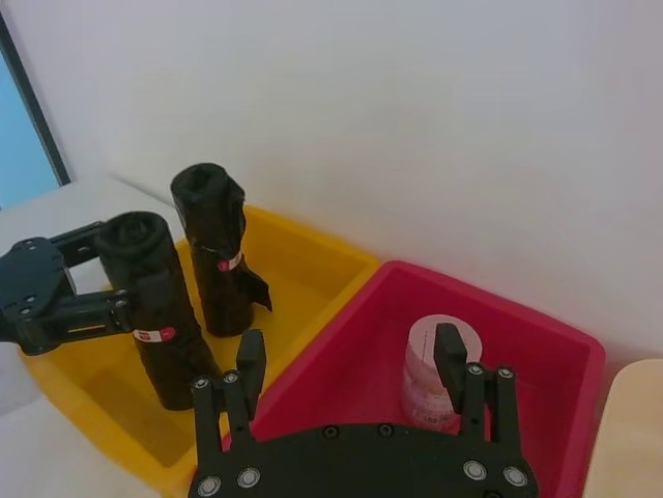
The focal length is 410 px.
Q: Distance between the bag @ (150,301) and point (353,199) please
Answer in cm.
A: roughly 20 cm
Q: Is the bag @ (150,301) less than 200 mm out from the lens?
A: no
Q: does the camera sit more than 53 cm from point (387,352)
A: no
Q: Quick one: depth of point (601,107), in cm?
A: roughly 24 cm
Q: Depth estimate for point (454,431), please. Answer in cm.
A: roughly 31 cm
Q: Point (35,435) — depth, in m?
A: roughly 0.31 m
